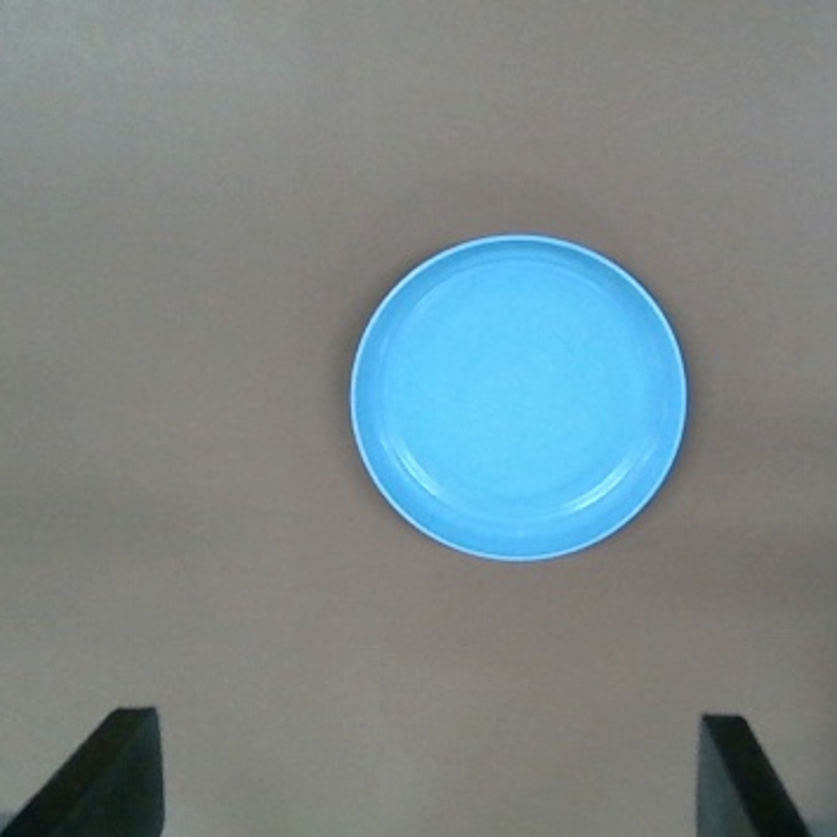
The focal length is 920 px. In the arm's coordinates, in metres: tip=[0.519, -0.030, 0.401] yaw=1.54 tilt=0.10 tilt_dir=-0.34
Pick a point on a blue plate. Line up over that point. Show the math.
Blue plate: pixel (517, 378)
Spot straight below the gripper: (494, 362)
Error right in the image: about 0.014 m
Error up in the image: about -0.010 m
Image right, in the arm's axes = (cos(yaw), sin(yaw)) = (cos(1.54), sin(1.54)) = (0.031, 1.000)
Image up, in the arm's axes = (-sin(yaw), cos(yaw)) = (-1.000, 0.031)
Move = error right * image right + error up * image up = 0.014 * (0.031, 1.000) + (-0.010) * (-1.000, 0.031) = (0.010, 0.014) m
New position = tip + move = (0.519, -0.030) + (0.010, 0.014) = (0.529, -0.016) m
Length of the move = sqrt(0.010^2 + 0.014^2) = 0.017 m
Lined up before the move (within 0.02 m)? 0.017 < 0.02, so yes
